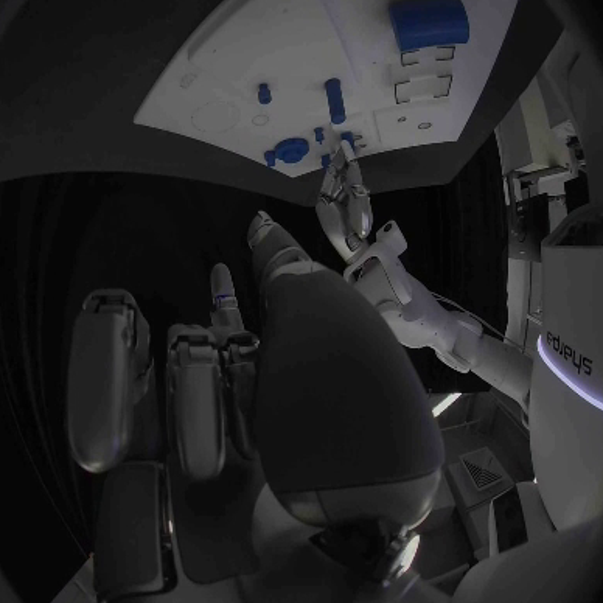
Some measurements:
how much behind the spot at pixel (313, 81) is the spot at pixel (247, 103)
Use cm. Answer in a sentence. I'd say 3.1 centimetres.
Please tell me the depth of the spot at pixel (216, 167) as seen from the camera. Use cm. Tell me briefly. Somewhere near 35.9 centimetres.
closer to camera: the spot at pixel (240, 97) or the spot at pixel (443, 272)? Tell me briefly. The spot at pixel (240, 97), I think.
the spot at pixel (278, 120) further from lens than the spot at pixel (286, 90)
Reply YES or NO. YES.
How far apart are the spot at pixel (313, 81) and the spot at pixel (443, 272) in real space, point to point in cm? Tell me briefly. Around 138.0 centimetres.
